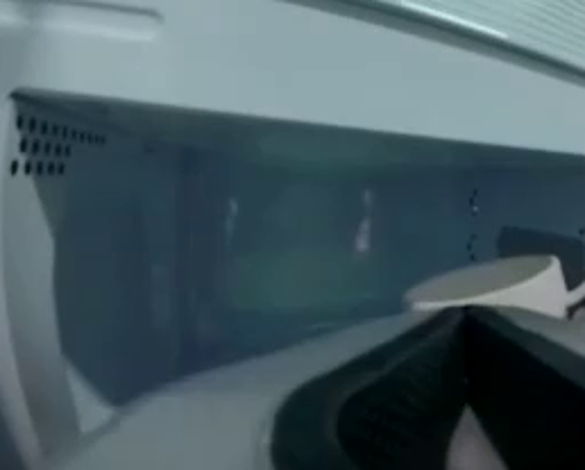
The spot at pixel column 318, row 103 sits 8.9 cm from the camera.
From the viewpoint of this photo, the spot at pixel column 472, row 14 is 41.7 cm away.
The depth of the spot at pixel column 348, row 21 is 8.4 cm.
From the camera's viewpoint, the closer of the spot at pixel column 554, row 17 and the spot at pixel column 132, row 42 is the spot at pixel column 132, row 42.
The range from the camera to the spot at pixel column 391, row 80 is 8.9 cm.
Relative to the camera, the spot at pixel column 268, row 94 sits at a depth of 8.7 cm.
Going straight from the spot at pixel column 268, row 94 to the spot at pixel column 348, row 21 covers 3.1 cm.
